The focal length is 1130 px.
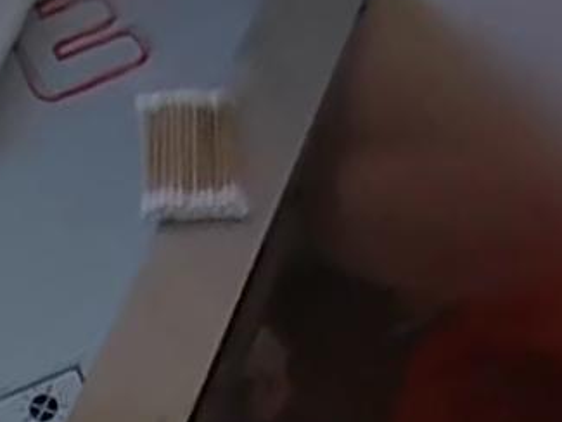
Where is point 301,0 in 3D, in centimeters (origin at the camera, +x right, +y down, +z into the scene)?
(1.2, -12.2, 66.2)

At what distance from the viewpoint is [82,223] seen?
601mm

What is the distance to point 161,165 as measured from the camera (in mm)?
608

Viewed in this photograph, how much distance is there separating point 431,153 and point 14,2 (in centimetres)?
32.7

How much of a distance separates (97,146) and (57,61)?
7.0 cm

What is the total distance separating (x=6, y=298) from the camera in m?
0.587

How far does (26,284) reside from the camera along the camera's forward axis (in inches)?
23.23

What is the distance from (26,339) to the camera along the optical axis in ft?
1.895

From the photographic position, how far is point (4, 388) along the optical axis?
1.855 feet

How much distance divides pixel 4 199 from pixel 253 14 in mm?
179

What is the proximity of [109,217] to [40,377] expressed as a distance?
0.093 metres

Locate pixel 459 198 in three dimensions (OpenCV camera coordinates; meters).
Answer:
(0.134, -0.010, 0.854)

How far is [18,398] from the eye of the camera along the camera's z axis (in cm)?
56.3

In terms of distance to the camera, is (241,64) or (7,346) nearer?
(7,346)

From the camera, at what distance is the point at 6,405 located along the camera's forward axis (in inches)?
22.07

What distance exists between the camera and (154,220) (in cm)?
59.8

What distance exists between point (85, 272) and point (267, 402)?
0.472 metres

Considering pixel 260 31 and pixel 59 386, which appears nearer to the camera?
pixel 59 386

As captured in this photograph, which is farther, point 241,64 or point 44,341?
point 241,64

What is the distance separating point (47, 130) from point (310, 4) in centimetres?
16.9

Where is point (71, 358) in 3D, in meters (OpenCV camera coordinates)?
(-0.107, 0.075, 0.573)
